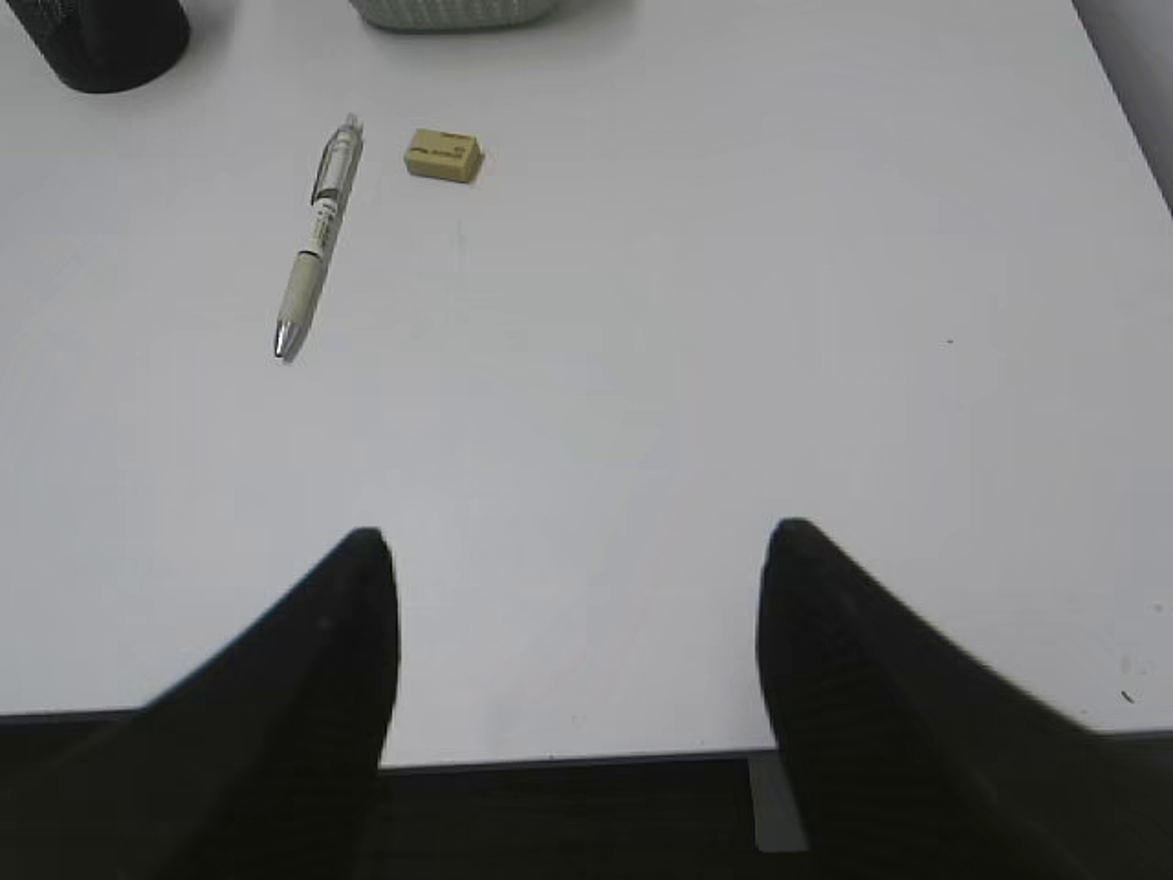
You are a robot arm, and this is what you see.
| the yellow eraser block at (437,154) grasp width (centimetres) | 2.2 |
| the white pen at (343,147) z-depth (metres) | 0.446 |
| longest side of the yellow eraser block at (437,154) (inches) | 1.4 |
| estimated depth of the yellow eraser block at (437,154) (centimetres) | 43.3 |
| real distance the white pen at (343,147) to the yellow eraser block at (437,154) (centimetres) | 5.0 |
